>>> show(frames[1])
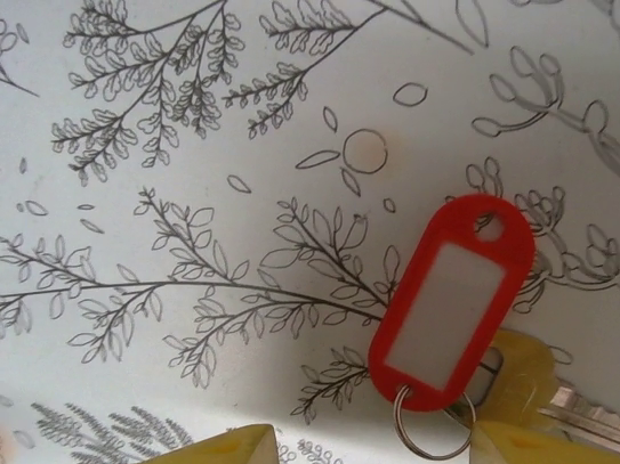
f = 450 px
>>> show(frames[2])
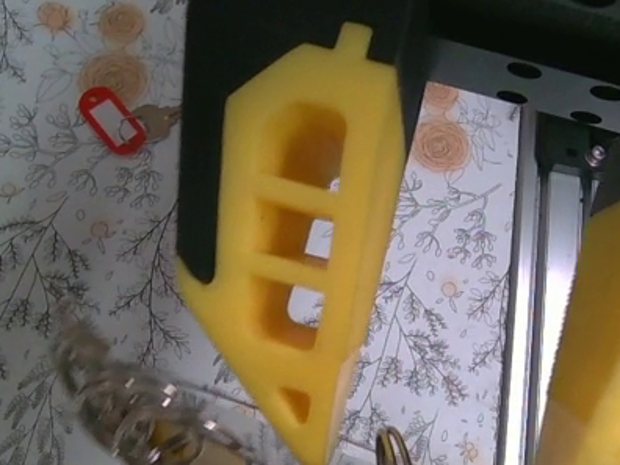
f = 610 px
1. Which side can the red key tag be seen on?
left
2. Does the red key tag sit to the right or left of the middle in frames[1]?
right
